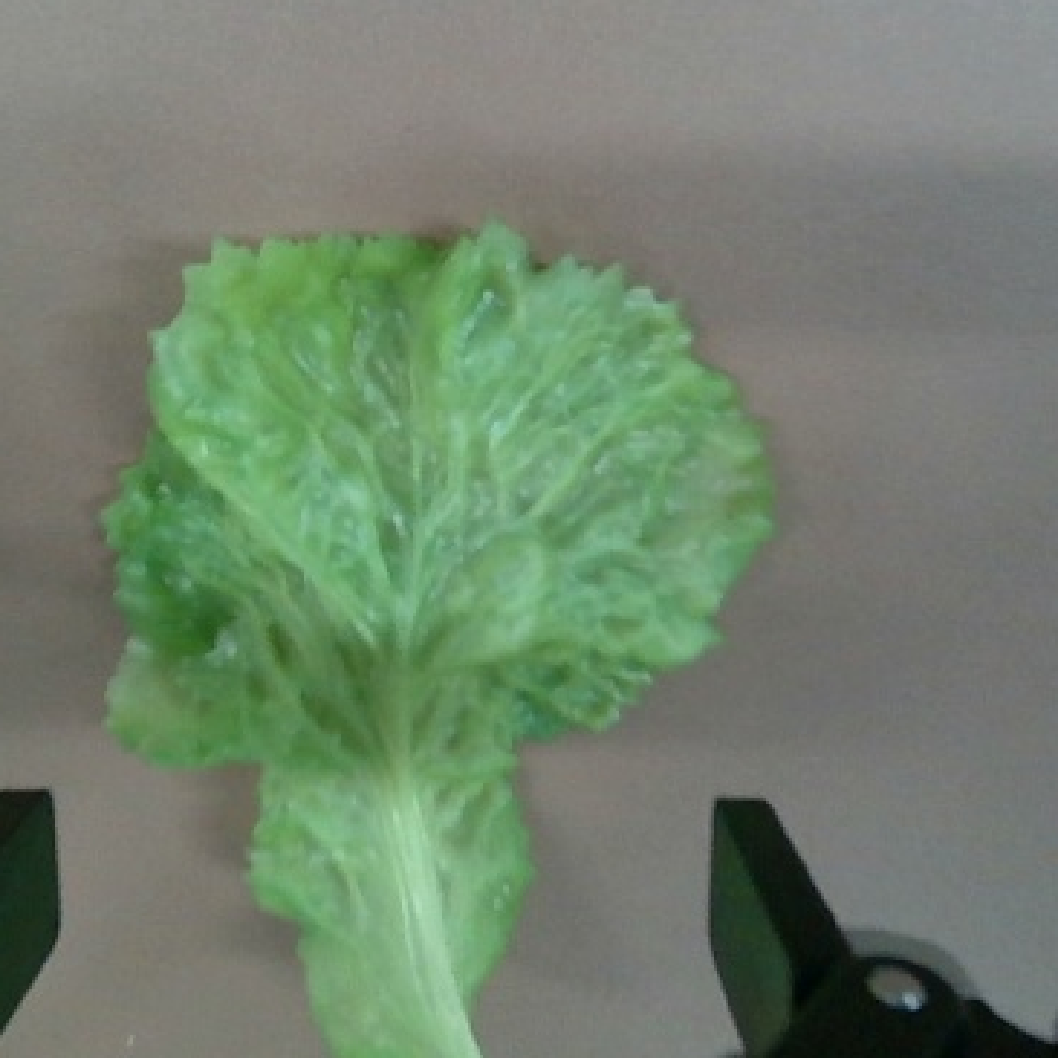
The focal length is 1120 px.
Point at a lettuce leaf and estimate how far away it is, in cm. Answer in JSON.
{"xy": [423, 582], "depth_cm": 19.1}
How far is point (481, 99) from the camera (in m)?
0.185
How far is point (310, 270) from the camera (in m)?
0.184
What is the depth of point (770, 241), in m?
0.197
